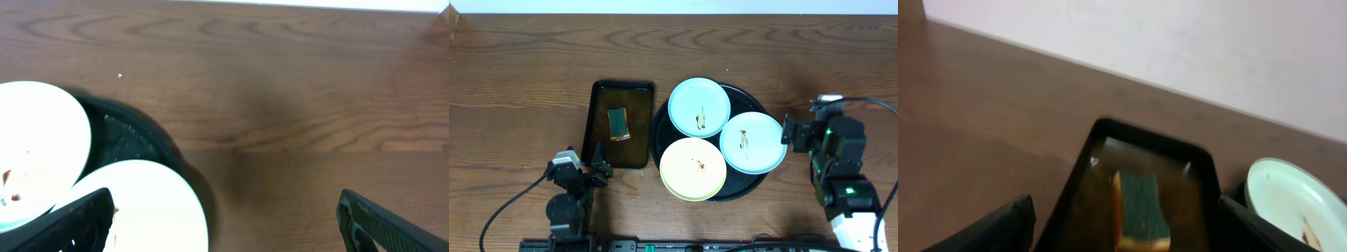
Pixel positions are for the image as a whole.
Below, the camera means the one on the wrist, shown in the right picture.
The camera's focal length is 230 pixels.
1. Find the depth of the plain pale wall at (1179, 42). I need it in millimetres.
Roughly 536 millimetres
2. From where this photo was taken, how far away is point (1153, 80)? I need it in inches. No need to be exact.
Roughly 23 inches
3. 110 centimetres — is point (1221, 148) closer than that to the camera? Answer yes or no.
Yes
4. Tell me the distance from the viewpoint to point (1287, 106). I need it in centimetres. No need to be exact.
Roughly 59 centimetres
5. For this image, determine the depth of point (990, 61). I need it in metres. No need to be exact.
Roughly 0.48 metres
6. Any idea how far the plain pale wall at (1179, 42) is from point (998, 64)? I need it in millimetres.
Roughly 409 millimetres
